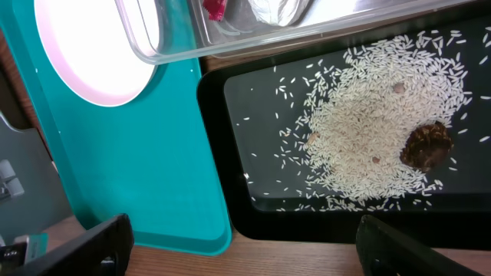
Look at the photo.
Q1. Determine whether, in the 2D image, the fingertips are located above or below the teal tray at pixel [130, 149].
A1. below

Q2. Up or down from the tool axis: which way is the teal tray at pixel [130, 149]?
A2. down

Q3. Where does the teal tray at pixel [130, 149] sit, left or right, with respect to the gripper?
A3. left

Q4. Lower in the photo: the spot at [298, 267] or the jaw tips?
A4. the spot at [298, 267]

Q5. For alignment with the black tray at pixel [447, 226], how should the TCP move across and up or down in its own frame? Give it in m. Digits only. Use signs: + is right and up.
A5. (0.188, -0.099)

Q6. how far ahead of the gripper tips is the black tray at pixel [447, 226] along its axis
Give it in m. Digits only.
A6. 0.102

